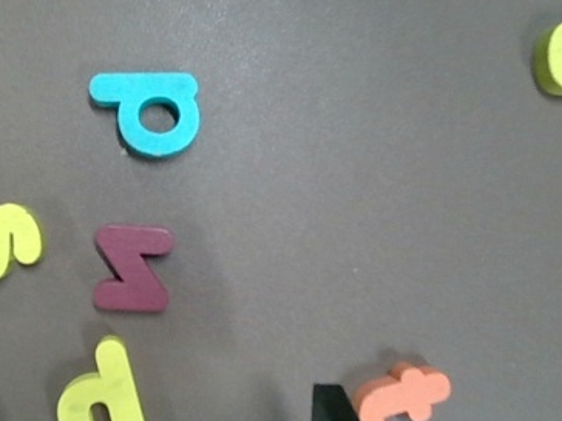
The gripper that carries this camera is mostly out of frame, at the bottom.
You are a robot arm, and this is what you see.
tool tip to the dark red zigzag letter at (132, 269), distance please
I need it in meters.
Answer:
0.037 meters
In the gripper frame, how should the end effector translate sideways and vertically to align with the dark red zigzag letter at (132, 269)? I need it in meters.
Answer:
0.007 meters to the left; 0.034 meters up
